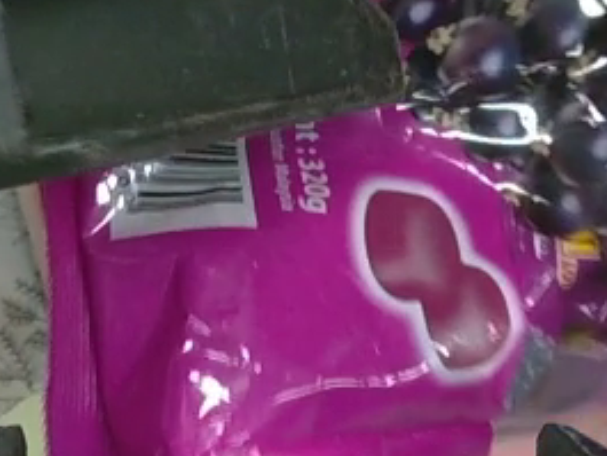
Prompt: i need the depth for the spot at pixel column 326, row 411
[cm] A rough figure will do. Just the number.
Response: 13

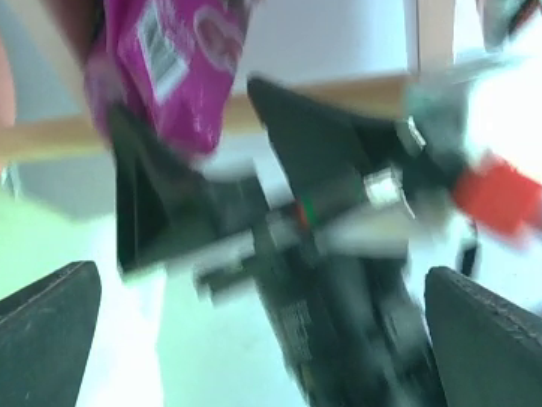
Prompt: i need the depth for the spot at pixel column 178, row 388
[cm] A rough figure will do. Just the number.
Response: 61

